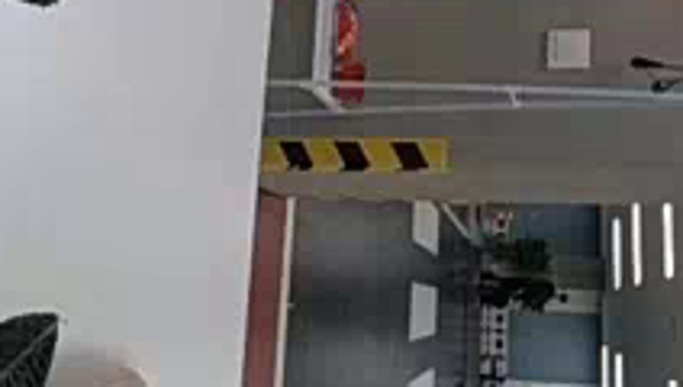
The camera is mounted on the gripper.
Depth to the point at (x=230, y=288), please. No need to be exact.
0.6 m, roughly.
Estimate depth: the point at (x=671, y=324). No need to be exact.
The camera is 8.1 m from the point at (x=671, y=324).
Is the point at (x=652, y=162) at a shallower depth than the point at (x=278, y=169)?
yes
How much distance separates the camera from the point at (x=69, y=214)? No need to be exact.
The depth is 0.4 m.
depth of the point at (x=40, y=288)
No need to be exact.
0.4 m.
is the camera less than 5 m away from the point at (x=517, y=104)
yes
